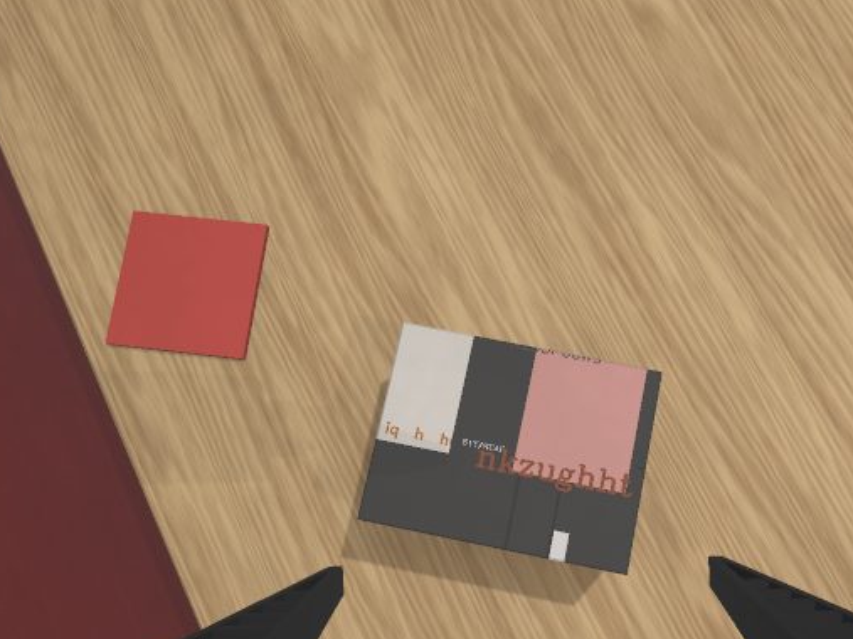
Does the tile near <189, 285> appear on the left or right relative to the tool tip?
Left, I think.
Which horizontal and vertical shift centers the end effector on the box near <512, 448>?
0.4 cm to the left and 0.5 cm up.
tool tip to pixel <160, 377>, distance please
About 28.0 cm.
